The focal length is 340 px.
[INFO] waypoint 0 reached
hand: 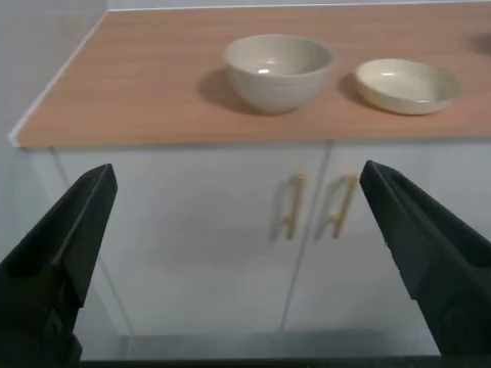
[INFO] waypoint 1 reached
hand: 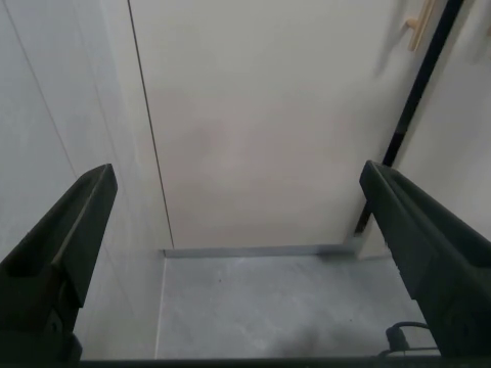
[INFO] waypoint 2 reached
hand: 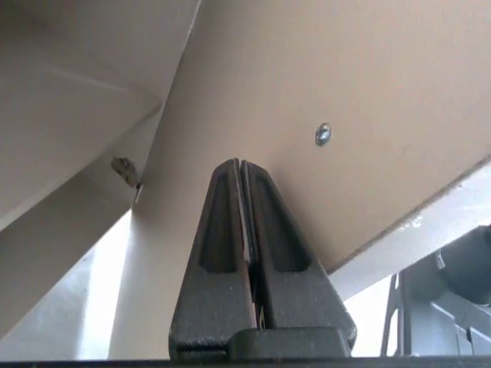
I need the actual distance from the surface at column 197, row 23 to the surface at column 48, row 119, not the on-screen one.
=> approx. 20.8 cm
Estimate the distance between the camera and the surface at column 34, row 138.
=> approx. 33.6 cm
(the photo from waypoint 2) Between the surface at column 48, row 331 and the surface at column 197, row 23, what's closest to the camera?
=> the surface at column 197, row 23
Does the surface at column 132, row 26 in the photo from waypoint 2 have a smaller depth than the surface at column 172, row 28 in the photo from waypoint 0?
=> yes
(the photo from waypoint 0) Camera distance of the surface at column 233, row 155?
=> approx. 42.9 cm
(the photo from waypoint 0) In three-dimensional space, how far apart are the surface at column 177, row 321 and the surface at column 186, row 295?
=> approx. 14.5 cm
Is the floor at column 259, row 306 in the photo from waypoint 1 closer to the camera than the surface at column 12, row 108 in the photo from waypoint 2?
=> no
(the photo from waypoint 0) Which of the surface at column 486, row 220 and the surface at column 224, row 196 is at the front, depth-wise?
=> the surface at column 224, row 196
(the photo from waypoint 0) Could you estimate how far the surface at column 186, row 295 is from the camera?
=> approx. 68.0 cm
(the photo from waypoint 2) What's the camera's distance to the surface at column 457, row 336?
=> approx. 38.9 cm
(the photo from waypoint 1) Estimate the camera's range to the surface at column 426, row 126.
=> approx. 53.1 cm
